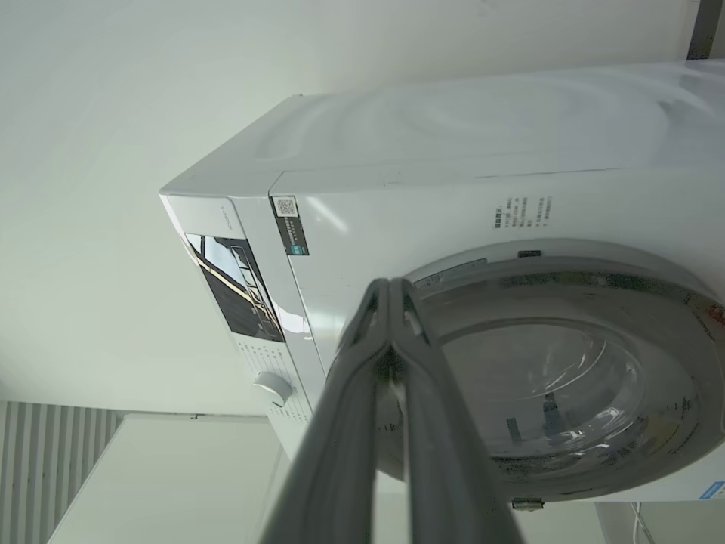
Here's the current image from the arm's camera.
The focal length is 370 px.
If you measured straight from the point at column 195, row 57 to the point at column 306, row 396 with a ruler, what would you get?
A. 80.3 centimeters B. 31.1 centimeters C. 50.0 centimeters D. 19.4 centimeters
A.
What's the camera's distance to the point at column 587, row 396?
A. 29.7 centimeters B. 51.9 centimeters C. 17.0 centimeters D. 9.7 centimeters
B.
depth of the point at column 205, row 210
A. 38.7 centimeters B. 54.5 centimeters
A.
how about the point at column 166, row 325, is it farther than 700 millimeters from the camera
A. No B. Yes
B.
